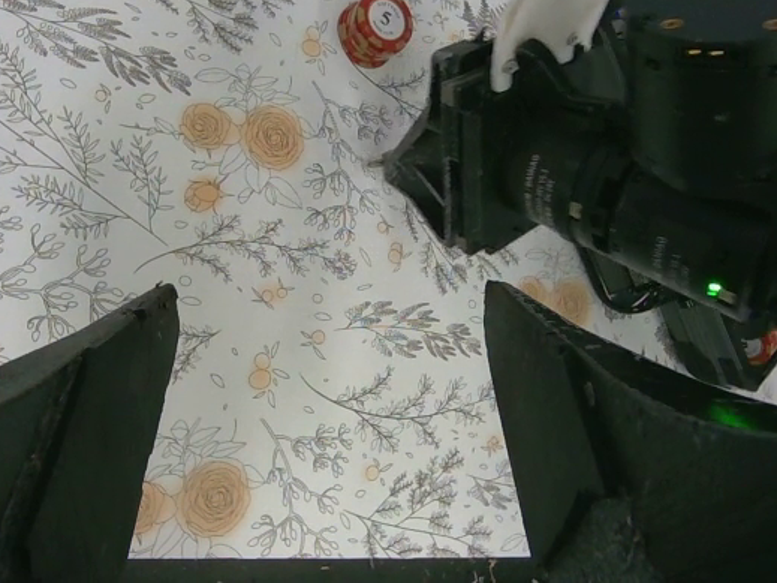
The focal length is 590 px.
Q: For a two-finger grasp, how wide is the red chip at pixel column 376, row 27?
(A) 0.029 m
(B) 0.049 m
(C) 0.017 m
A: B
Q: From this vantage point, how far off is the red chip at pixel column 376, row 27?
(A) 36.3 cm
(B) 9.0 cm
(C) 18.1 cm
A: A
